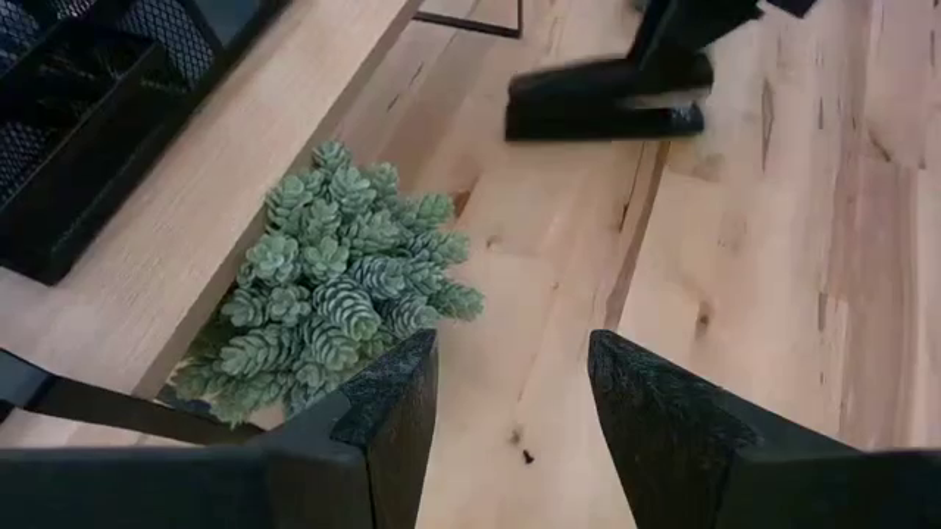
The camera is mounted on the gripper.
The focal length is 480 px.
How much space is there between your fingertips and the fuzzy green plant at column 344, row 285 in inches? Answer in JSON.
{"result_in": 4.1}
